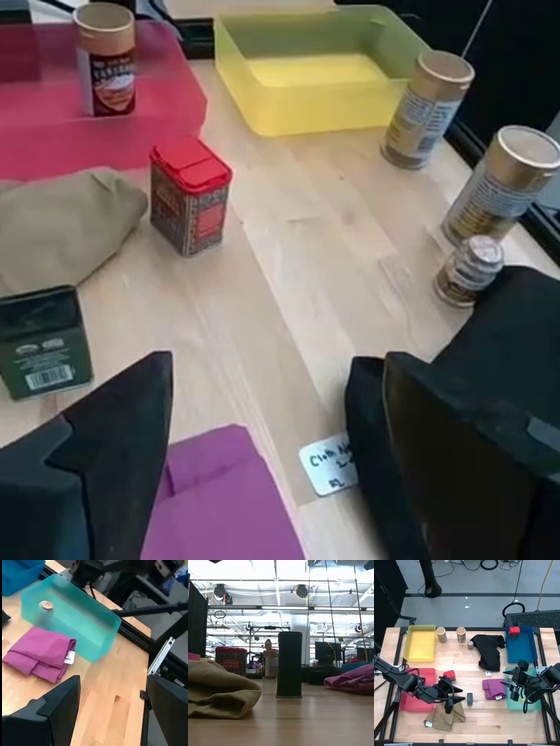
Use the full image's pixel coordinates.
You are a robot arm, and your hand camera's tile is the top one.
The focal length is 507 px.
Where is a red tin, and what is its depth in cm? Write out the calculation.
Pixel: (190, 192)
Endpoints: (191, 139), (191, 256)
Size in pixels = 256 - 139 = 117 px
Real size ~ 9.9 cm
Distance from the camera = focal length * real size / size in pixels = 507 * 9.9 / 117 = 42.9 cm
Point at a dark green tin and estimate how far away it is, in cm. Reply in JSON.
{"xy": [38, 343], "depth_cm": 30.8}
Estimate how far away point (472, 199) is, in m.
0.473
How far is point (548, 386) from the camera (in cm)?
37.2
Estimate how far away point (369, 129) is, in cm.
61.8
